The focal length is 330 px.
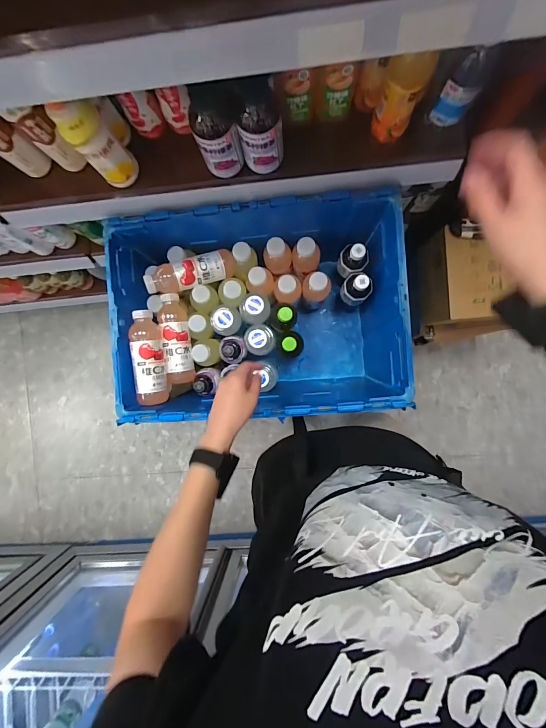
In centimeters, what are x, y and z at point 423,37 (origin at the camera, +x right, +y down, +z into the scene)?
(14.9, -32.4, 32.9)

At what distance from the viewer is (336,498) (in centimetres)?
35.7

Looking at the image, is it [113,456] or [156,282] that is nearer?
[156,282]

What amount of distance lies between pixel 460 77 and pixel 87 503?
182.0 centimetres

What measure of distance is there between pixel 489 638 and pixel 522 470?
1.380 m

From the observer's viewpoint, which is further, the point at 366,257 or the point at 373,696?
the point at 366,257

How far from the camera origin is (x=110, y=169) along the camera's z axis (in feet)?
1.883

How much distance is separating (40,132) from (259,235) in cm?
41.5

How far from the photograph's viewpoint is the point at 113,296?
0.682 metres

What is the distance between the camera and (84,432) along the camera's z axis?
149.2cm

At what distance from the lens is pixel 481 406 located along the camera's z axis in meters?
1.312

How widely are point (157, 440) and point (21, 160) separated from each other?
109.0 cm

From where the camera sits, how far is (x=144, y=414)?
0.662 metres

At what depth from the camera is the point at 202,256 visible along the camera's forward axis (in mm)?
742

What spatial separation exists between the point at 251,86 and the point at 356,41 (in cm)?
18.2

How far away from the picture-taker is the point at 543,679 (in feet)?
0.612

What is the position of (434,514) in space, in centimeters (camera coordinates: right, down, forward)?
(15.4, 14.4, 31.8)

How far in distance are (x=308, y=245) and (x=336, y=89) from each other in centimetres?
26.5

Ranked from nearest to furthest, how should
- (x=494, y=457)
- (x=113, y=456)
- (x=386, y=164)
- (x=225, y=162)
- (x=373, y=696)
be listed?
1. (x=373, y=696)
2. (x=225, y=162)
3. (x=386, y=164)
4. (x=494, y=457)
5. (x=113, y=456)

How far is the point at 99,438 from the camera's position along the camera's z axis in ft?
4.900

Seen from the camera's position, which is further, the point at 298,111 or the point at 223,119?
the point at 298,111

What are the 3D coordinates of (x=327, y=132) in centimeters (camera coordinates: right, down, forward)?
(10.3, -43.9, 62.9)

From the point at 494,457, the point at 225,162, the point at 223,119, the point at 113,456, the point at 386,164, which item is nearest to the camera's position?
the point at 223,119
